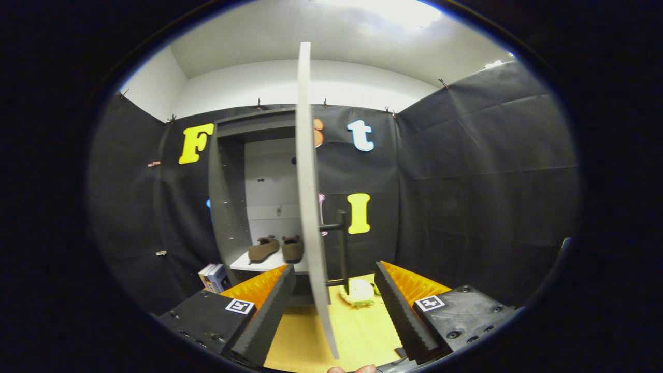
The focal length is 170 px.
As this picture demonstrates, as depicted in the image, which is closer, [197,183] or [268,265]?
[268,265]

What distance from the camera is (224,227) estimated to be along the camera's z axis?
0.533 m

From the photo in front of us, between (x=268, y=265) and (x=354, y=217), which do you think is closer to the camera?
(x=268, y=265)

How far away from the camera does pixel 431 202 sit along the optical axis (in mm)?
918

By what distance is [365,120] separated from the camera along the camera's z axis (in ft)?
3.562

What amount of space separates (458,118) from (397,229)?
3.058 feet

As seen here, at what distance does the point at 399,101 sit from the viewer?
1.196 meters

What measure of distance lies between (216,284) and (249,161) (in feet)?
2.317

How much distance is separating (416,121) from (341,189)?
0.739 m

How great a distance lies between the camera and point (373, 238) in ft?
3.555

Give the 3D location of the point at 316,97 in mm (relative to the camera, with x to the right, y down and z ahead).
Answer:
(-136, -799, 1042)

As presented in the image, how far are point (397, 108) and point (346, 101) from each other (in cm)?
44.2

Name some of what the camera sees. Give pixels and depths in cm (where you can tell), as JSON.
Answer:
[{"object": "white shelf", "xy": [248, 264], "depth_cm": 53.5}, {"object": "grey shoe cabinet", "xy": [228, 207], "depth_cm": 57.9}, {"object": "yellow wooden floor", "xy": [357, 336]}]

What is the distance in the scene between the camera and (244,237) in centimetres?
67.4

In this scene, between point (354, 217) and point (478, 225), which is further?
point (354, 217)

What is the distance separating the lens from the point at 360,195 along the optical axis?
3.509 feet

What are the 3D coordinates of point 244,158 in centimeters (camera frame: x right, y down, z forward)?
(-44.5, -19.5, 74.1)

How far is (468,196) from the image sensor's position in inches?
26.82
